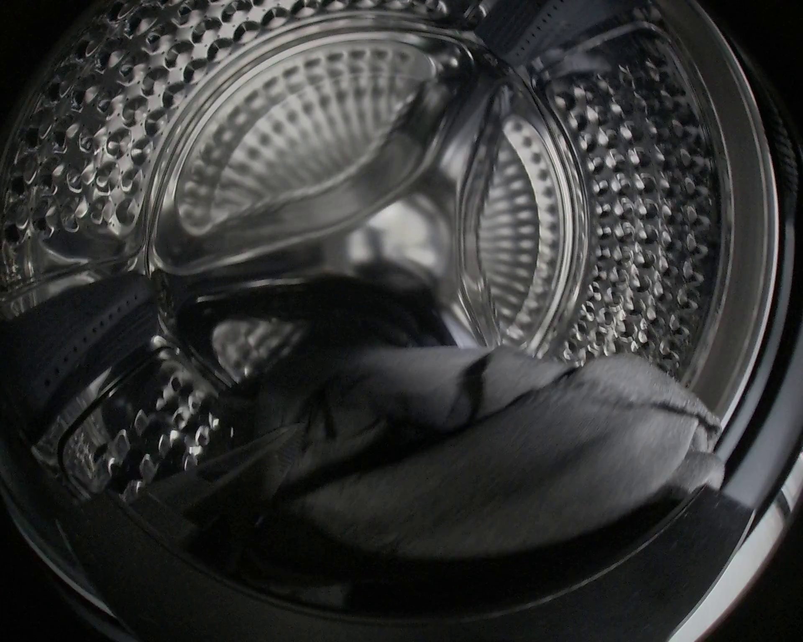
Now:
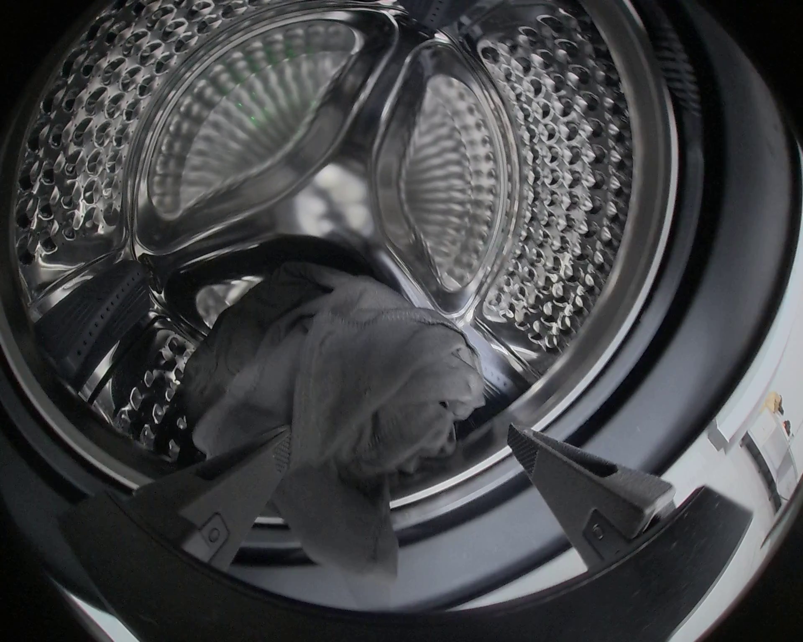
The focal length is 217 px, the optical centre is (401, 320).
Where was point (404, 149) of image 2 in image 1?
[480, 191]
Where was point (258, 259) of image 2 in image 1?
[292, 299]
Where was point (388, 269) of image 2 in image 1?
[446, 327]
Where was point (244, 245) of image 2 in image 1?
[279, 280]
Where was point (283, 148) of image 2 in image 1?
[344, 169]
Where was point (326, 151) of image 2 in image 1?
[401, 184]
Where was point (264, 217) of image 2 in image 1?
[311, 249]
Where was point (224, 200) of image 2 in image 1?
[263, 221]
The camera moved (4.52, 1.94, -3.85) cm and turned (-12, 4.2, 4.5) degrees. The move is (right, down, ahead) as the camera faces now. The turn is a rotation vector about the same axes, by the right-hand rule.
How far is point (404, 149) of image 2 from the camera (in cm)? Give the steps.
In image 1: (480, 191)
Lens distortion: too large to triangulate
Depth ≈ 18.4 cm
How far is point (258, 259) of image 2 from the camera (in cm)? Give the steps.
In image 1: (292, 299)
Lens distortion: too large to triangulate
Depth ≈ 20.1 cm
